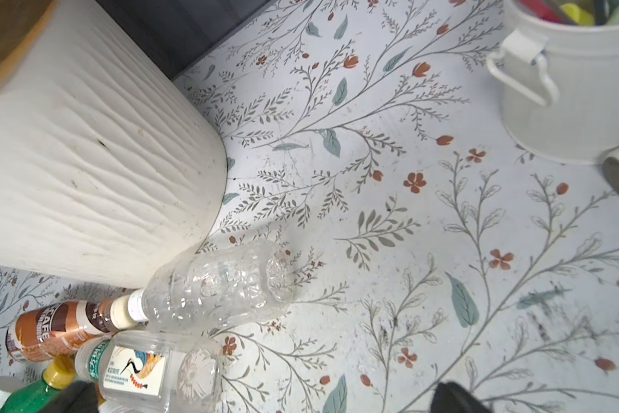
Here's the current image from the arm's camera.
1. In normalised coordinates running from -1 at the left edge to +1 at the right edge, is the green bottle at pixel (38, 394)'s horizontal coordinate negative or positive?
negative
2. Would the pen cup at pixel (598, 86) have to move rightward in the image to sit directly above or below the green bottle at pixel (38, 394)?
no
